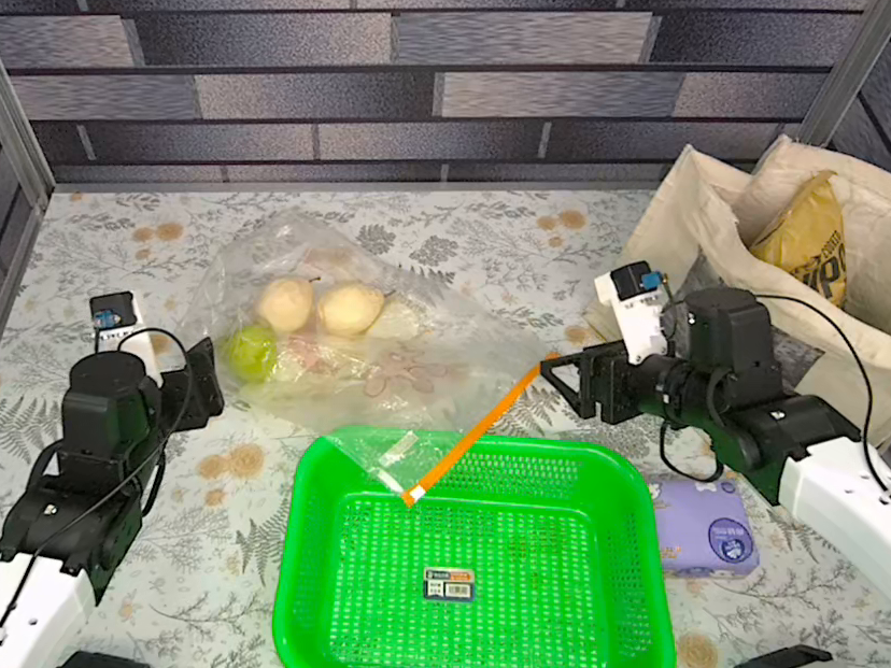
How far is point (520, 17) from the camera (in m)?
1.053
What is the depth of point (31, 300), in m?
1.100
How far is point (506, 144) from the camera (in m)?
1.220
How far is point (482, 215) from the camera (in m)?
1.205
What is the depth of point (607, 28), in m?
1.065
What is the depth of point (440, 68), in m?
1.118
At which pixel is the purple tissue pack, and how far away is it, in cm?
(707, 526), 82.8 cm
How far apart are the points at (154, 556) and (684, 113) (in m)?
0.957
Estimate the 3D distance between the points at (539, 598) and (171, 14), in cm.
84.7
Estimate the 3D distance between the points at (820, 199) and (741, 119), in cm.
34.9
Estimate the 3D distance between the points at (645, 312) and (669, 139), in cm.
56.9
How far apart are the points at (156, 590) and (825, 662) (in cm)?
65.0
